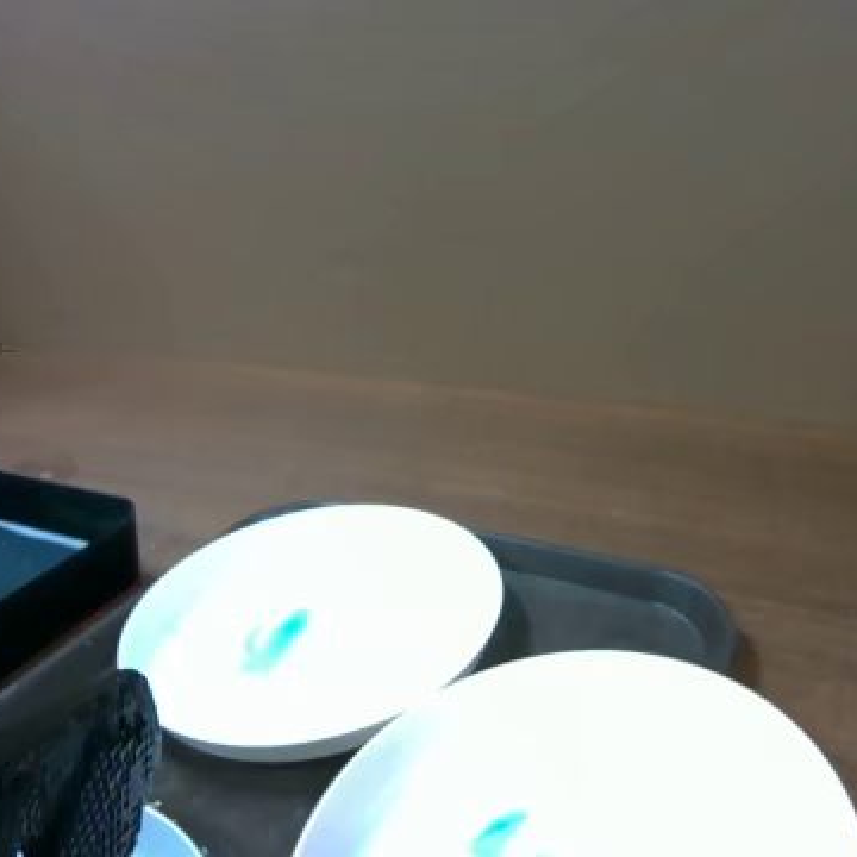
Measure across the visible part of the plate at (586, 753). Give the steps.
Actual size ~ 17.0 cm
Opposite edges: (358, 753), (820, 753)
Size in the image = 820 - 358 = 462 px
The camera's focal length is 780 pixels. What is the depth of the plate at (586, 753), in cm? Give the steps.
Depth = focal length * actual size / size in the image = 780 * 17.0 / 462 = 28.7 cm
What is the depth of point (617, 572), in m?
0.42
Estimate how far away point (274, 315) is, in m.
0.74
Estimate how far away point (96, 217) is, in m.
0.77
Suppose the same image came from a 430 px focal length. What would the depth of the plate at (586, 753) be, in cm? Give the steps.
Depth = focal length * actual size / size in the image = 430 * 17.0 / 462 = 15.8 cm
